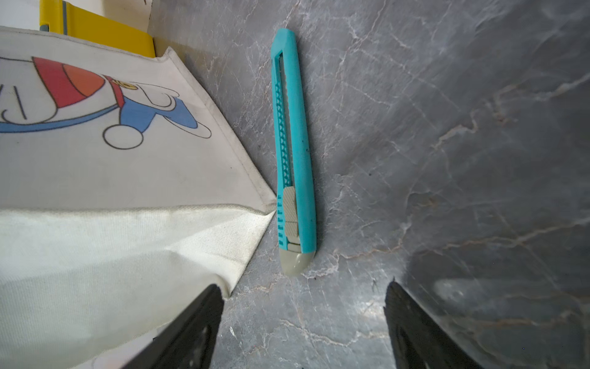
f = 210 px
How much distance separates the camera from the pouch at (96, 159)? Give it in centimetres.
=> Around 12.4 cm
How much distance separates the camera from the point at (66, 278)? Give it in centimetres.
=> Around 12.2 cm
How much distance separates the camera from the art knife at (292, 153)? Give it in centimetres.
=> Around 13.6 cm
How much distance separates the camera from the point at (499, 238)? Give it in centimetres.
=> Around 7.7 cm
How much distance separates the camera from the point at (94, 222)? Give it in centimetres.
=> Around 10.8 cm
